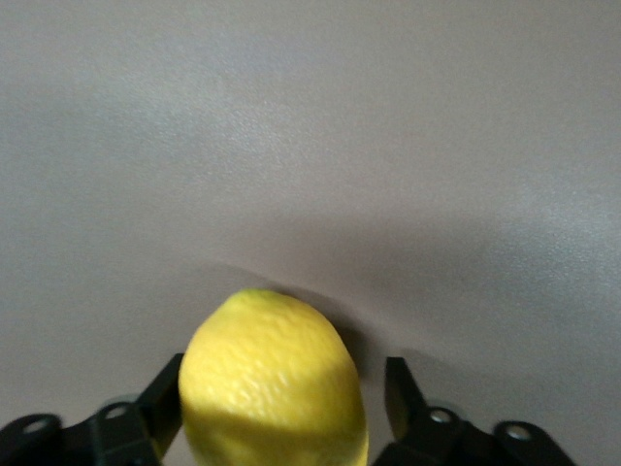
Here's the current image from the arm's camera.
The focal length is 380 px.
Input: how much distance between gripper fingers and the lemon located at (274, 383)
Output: about 2.2 in
